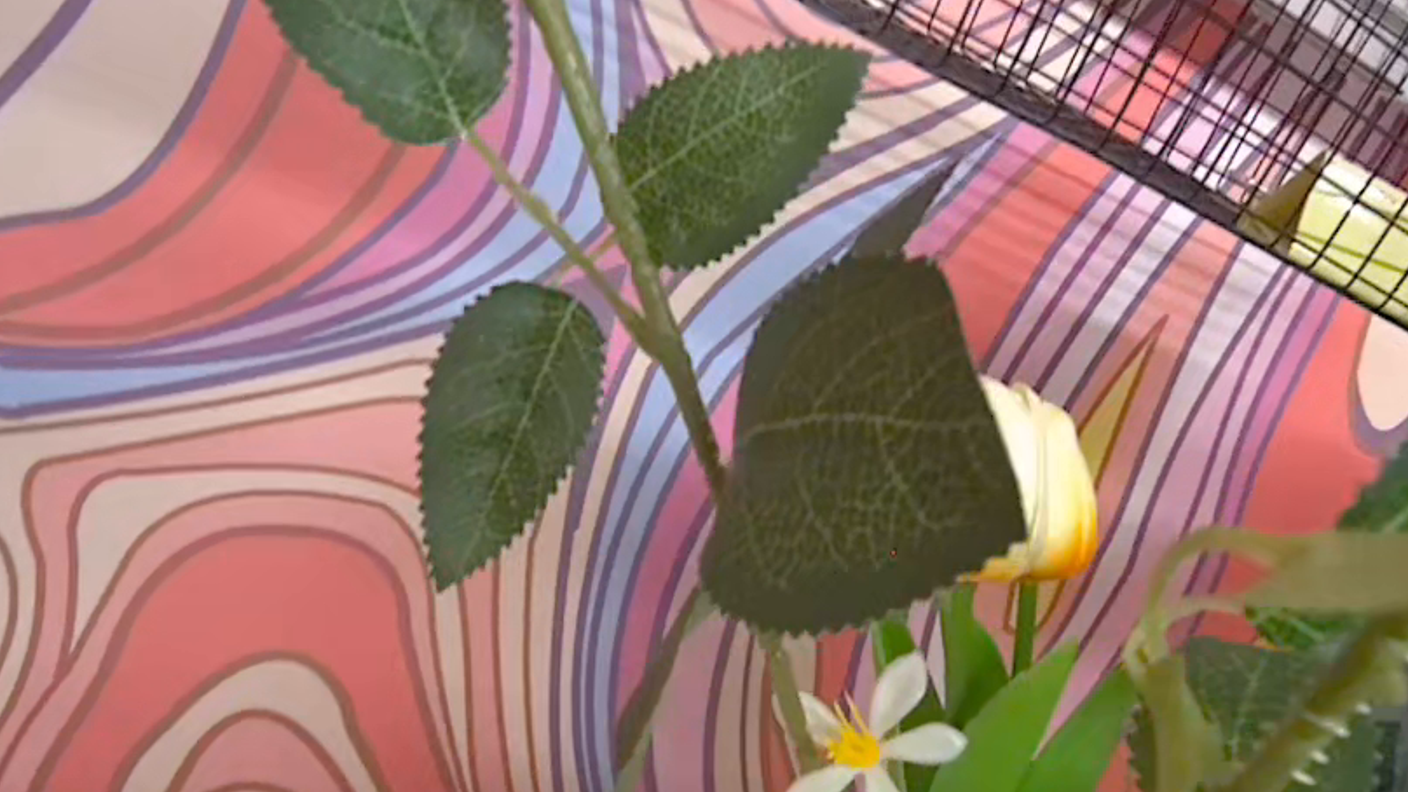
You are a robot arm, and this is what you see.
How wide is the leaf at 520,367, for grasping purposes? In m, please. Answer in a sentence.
The real-world width of the leaf at 520,367 is close to 0.025 m.

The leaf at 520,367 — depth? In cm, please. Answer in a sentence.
In camera coordinates, the leaf at 520,367 has a depth of 19.4 cm.

